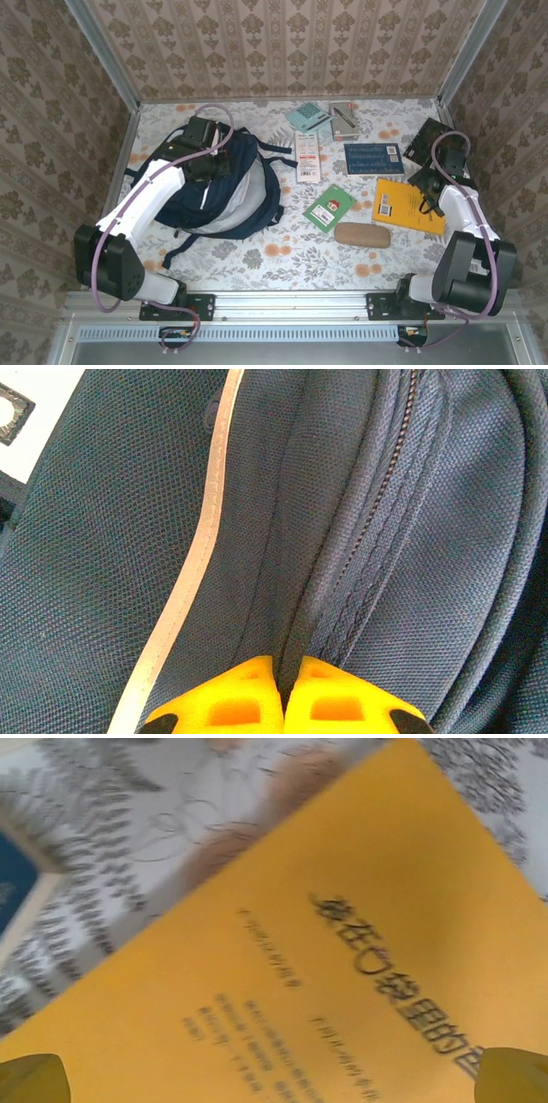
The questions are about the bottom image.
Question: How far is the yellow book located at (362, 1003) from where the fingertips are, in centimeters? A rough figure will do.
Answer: about 6 cm

